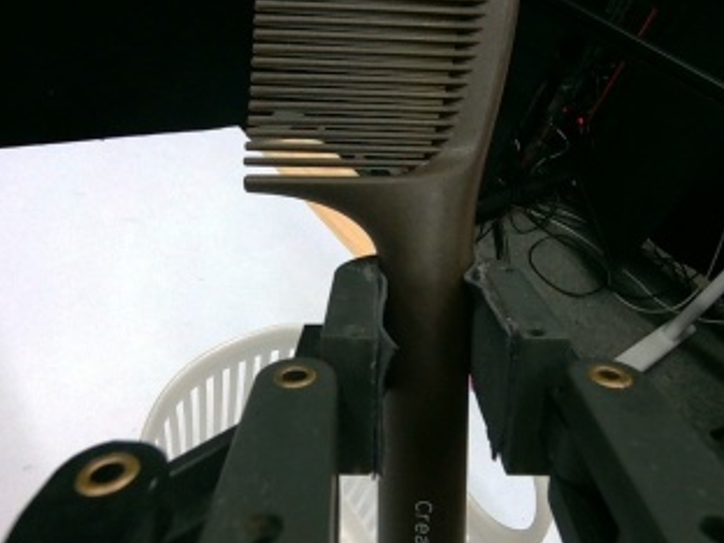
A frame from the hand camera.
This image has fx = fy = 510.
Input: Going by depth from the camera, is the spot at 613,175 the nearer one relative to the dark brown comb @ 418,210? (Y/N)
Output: N.
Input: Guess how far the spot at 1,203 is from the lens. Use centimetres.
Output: Close to 33.6 cm.
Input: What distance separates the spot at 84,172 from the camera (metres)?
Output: Its depth is about 0.378 m.
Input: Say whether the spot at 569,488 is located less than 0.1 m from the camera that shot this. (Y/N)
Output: Y.
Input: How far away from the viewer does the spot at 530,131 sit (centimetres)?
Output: I'd estimate 165.3 cm.
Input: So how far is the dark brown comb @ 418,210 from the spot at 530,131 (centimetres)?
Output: Straight line: 173.0 cm.
